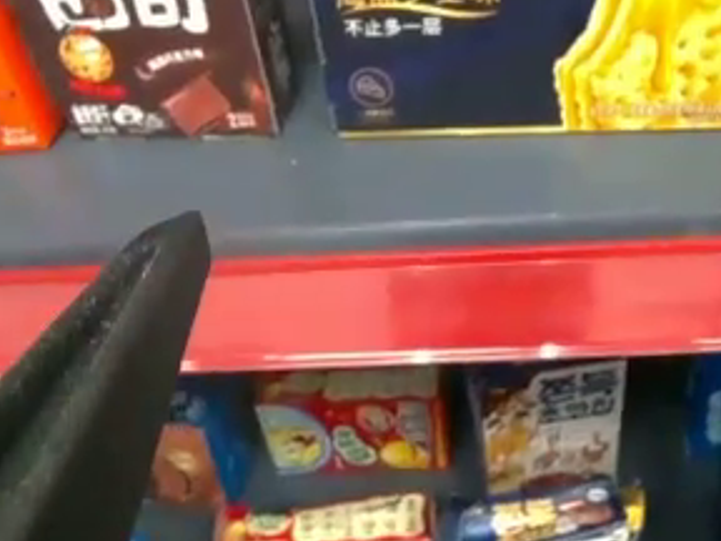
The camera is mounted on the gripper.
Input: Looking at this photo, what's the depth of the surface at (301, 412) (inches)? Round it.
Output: 26
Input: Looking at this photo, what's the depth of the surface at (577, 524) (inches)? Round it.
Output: 18
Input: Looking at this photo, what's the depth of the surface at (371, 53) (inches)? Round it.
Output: 12
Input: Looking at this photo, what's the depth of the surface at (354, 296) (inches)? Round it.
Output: 11
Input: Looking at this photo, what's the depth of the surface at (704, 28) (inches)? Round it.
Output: 11
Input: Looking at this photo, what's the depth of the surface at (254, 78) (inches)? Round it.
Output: 13
